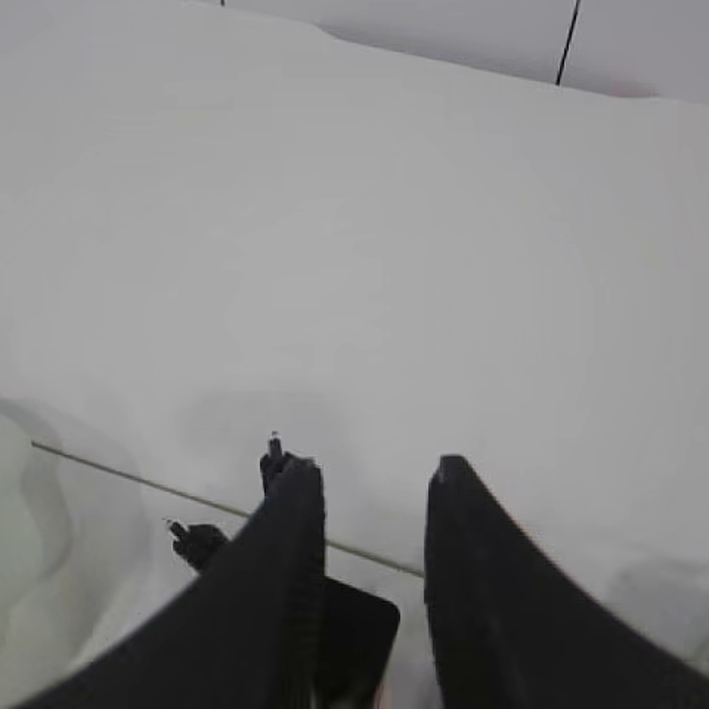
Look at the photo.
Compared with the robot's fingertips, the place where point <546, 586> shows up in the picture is lower.
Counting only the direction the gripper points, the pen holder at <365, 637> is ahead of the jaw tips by 99 mm.
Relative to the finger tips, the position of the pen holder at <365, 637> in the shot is lower.
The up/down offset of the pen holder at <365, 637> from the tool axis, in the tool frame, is 145 mm down.
